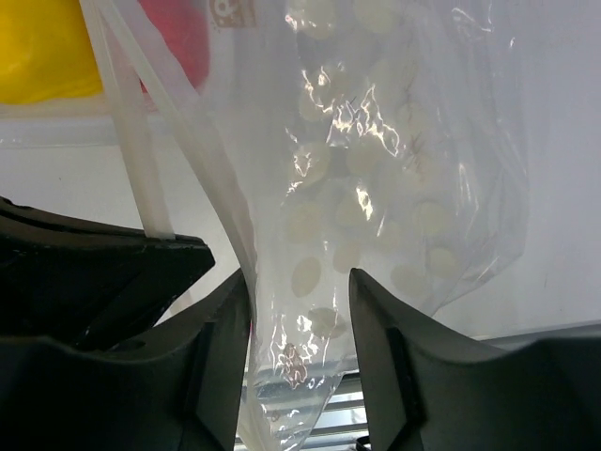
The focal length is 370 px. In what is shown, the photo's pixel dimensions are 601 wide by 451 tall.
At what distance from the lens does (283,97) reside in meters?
0.294

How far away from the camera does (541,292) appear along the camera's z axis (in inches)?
13.18

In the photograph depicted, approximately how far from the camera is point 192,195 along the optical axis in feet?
1.057

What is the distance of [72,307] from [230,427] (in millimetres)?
75

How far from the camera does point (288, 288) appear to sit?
0.338m

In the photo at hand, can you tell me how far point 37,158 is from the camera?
31.9cm

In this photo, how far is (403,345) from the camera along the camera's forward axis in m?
0.077

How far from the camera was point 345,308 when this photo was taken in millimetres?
344

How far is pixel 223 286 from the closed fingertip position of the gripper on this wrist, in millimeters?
36

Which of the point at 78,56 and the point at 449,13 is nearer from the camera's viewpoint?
the point at 78,56

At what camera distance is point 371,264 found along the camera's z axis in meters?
0.327

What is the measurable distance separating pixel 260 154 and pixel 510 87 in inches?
8.16

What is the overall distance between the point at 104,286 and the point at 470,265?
292 mm

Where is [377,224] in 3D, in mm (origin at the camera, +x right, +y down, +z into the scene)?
(62, -5, 315)

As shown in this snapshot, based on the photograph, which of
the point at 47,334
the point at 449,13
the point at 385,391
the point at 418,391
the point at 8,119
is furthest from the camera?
the point at 449,13

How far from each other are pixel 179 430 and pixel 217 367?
0.023 metres

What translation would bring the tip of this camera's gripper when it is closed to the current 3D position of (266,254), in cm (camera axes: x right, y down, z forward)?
(-3.2, 0.2, 17.9)

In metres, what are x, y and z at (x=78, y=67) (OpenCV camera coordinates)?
(-0.144, -0.104, 0.232)

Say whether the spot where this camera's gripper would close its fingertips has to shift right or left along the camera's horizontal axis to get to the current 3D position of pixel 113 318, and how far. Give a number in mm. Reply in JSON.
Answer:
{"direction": "left", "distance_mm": 76}

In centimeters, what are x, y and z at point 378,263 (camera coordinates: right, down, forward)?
(6.6, 3.0, 32.5)

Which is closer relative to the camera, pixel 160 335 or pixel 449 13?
pixel 160 335

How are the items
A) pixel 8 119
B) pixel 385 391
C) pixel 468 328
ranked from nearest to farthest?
pixel 385 391 < pixel 8 119 < pixel 468 328

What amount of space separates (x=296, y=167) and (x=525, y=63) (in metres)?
0.198

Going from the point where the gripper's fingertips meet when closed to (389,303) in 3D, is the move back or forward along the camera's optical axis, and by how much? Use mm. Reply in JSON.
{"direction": "back", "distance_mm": 43}

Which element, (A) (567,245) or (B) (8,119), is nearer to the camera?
(B) (8,119)

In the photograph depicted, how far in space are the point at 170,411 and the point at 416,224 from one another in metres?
0.281

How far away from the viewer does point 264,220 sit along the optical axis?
31.9cm
